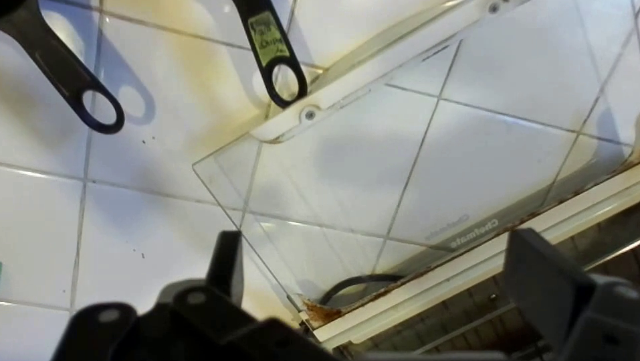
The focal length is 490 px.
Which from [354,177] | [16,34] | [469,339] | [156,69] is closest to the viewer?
[16,34]

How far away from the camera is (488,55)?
33.6cm

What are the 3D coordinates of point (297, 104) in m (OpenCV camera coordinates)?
(-0.014, -0.045, 0.293)

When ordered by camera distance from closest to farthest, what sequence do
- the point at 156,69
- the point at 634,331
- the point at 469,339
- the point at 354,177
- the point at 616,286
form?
1. the point at 634,331
2. the point at 616,286
3. the point at 156,69
4. the point at 354,177
5. the point at 469,339

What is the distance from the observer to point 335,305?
15.85 inches

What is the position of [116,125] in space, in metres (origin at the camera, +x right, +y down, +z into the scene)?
(-0.119, -0.032, 0.279)

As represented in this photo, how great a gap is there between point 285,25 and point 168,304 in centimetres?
23.3

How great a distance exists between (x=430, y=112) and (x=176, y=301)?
26.9cm

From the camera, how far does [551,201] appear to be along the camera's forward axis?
0.391 m

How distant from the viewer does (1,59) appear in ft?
0.943

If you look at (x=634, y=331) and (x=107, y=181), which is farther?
(x=107, y=181)

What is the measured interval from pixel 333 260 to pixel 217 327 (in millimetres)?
288

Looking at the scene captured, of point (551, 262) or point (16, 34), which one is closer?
point (551, 262)

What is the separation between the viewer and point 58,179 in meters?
0.324

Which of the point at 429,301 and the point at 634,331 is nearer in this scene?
the point at 634,331

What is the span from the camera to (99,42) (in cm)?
29.3

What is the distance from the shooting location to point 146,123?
1.042 feet

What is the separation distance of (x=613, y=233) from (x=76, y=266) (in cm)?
40.4

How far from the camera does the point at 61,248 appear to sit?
0.346 m

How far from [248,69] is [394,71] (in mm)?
92

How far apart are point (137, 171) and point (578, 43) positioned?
1.016 ft

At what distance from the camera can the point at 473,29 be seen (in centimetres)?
32.6

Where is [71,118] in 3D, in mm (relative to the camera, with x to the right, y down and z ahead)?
(-162, -41, 309)
